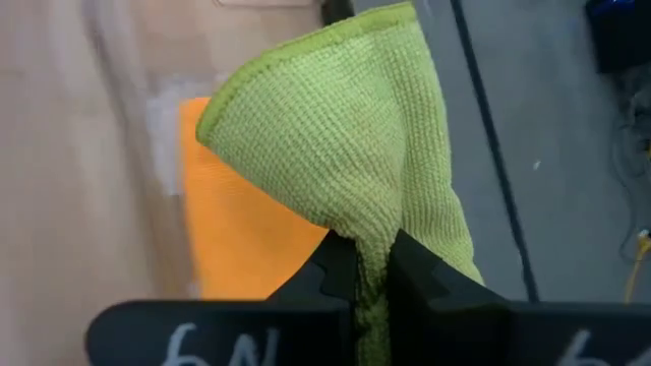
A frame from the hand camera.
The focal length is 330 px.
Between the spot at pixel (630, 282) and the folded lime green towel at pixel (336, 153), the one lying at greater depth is the spot at pixel (630, 282).
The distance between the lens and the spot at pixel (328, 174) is 0.089 m.
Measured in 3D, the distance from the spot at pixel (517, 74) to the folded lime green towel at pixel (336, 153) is 2.067 m.
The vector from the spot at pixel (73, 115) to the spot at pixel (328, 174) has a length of 0.188 m.
